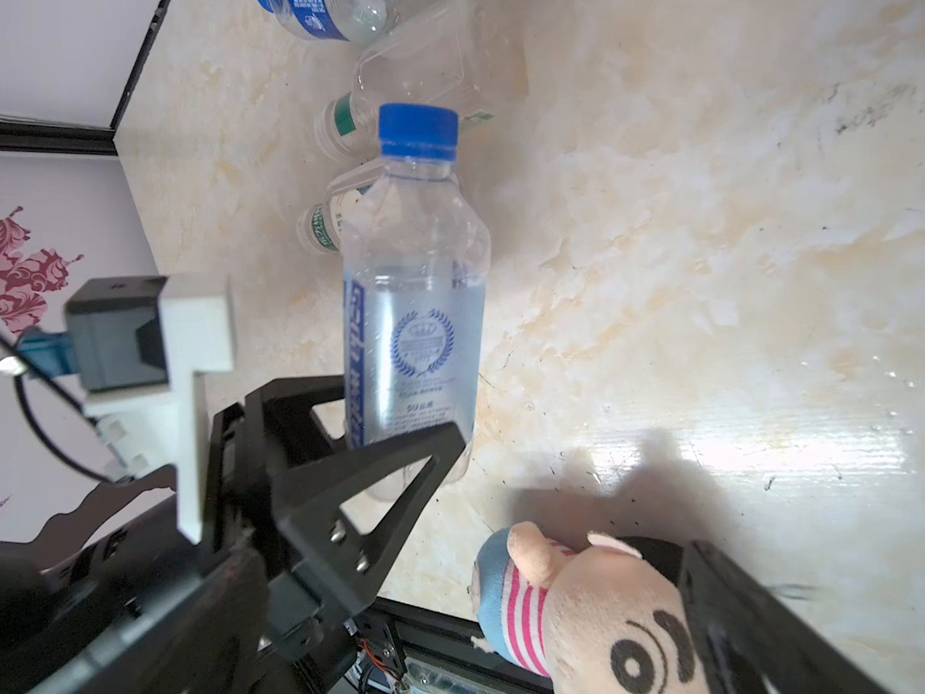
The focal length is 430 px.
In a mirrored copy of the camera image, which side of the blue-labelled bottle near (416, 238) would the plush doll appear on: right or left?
Left.

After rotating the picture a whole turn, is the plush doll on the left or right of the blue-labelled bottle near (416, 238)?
Right.

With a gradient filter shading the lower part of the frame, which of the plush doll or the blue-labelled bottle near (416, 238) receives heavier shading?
The plush doll.

